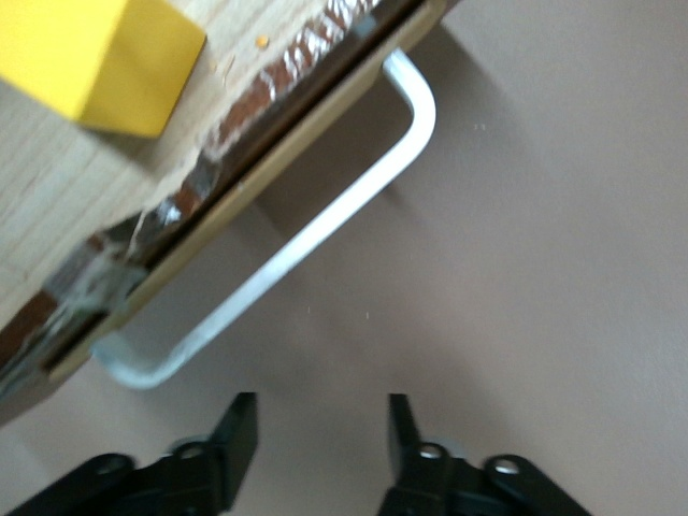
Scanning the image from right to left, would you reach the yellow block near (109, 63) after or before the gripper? after
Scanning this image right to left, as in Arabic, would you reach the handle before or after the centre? after
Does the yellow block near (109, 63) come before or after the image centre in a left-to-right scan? before
